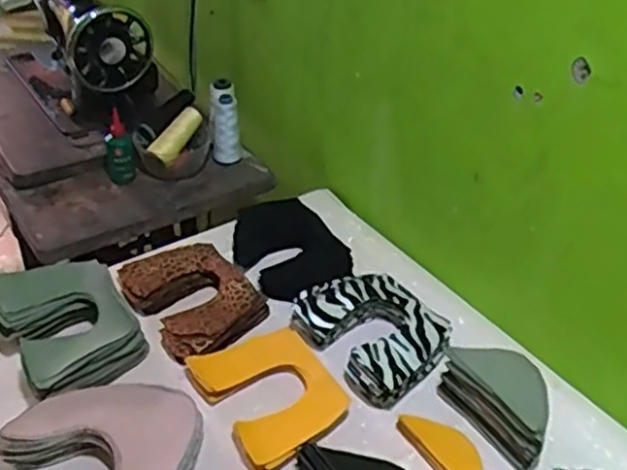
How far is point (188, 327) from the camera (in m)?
0.84
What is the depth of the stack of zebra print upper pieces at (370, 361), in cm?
79.4
